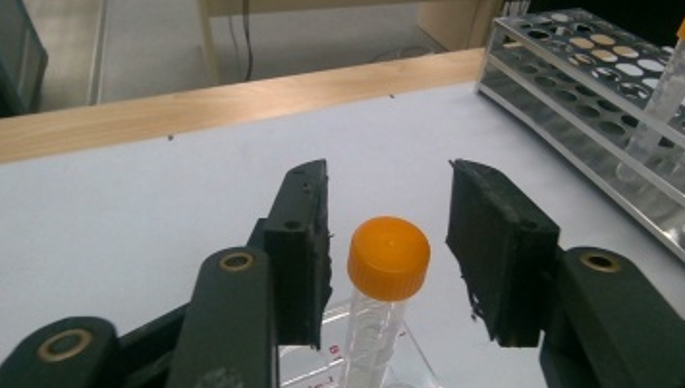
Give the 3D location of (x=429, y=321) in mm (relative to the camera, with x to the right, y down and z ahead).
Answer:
(47, 69, 228)

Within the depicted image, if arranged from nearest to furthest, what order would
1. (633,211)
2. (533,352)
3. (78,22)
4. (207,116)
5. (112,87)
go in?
1. (533,352)
2. (633,211)
3. (207,116)
4. (112,87)
5. (78,22)

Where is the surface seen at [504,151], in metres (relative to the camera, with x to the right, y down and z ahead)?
(0.133, -0.035, 0.342)

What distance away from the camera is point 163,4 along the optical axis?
7.843 ft

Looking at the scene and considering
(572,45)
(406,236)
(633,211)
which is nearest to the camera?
(406,236)

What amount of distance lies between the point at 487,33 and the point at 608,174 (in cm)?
164.4

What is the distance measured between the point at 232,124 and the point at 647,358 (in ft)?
1.22

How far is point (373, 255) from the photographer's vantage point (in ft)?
0.35

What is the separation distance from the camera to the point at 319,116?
0.37 meters

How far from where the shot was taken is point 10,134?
359 mm

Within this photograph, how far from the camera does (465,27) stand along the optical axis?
1893 millimetres

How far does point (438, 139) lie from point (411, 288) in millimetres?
261

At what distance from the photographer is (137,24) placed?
2182 mm

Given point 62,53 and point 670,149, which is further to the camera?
point 62,53

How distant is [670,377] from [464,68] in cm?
48.0

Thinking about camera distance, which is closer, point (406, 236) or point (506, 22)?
point (406, 236)

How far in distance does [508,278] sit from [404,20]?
2.55 meters

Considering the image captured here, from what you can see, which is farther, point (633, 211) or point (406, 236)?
point (633, 211)

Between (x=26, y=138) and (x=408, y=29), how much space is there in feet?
7.24

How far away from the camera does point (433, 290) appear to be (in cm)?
24.2

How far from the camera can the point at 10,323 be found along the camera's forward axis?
0.704ft

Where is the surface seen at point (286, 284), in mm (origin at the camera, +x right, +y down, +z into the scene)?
(-11, 17, 81)

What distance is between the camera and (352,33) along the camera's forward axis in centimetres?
221.8
